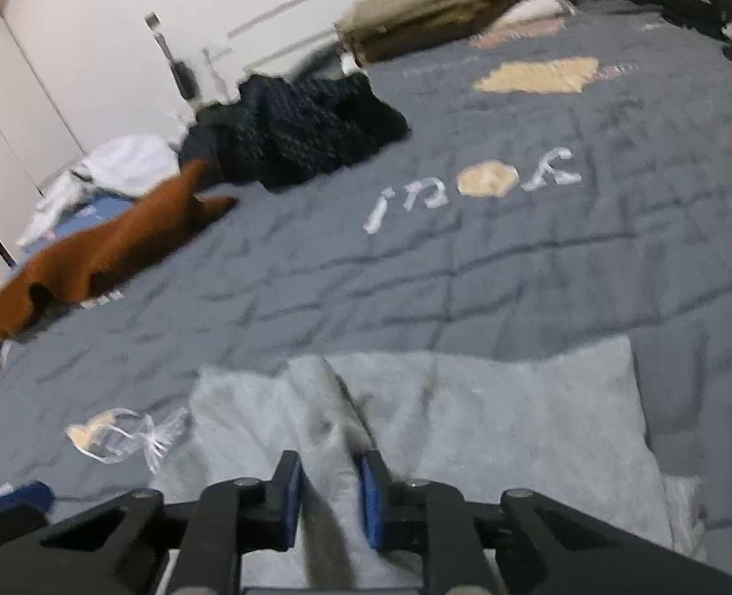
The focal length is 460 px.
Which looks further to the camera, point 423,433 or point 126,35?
point 126,35

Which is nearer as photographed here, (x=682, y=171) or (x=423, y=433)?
(x=423, y=433)

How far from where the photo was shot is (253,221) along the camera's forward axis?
54.5cm

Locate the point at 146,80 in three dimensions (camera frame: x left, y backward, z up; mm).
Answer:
(981, -1837, 1032)

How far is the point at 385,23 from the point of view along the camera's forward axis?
117.1cm

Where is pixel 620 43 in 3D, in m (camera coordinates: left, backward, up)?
(-0.490, -0.706, 0.498)

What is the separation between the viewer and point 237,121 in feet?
2.15

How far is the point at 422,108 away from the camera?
69.5cm

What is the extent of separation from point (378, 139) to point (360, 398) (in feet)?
1.44

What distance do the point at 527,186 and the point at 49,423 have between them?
0.49 m

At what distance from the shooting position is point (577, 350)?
0.21 metres

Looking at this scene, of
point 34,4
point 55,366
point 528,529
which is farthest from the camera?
point 34,4

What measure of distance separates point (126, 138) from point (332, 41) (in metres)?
0.77

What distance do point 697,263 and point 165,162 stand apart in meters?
1.16

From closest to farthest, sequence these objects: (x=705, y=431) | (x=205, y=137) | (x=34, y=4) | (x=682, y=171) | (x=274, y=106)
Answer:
(x=705, y=431) → (x=682, y=171) → (x=274, y=106) → (x=205, y=137) → (x=34, y=4)

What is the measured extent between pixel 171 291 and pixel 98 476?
249 mm

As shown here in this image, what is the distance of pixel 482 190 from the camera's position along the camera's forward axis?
0.40m

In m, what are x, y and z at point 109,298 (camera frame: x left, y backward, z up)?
(0.343, -0.564, 0.006)

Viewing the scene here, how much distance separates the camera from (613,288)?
25.5 centimetres

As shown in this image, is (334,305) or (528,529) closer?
(528,529)

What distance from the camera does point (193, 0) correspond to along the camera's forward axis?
1.56 metres

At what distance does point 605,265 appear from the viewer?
0.27 meters

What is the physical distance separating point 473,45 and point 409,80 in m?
0.28
